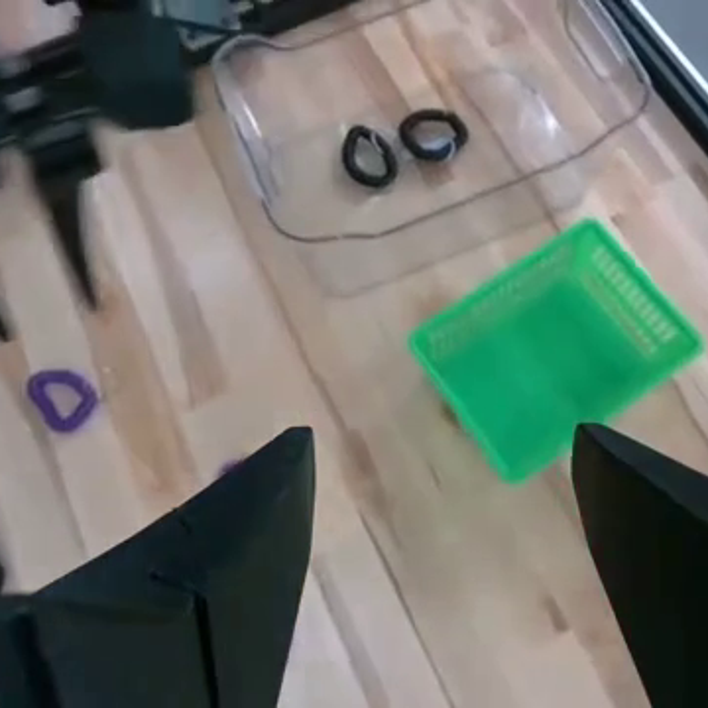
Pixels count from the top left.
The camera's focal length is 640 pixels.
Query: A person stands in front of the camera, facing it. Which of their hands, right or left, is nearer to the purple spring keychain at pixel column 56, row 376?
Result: right
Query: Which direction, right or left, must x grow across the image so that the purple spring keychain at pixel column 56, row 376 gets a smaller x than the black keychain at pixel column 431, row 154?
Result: right
